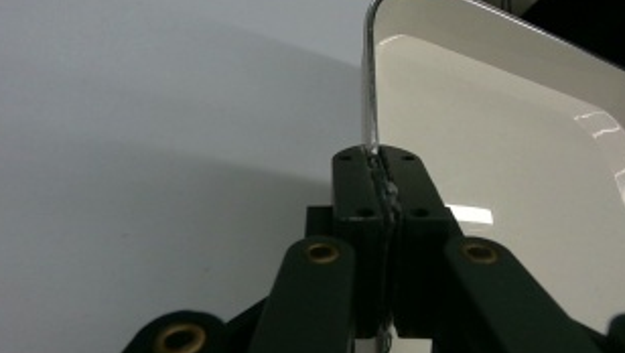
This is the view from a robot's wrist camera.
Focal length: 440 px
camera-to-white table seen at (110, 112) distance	18.6cm
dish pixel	(516, 130)
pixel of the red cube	not in view
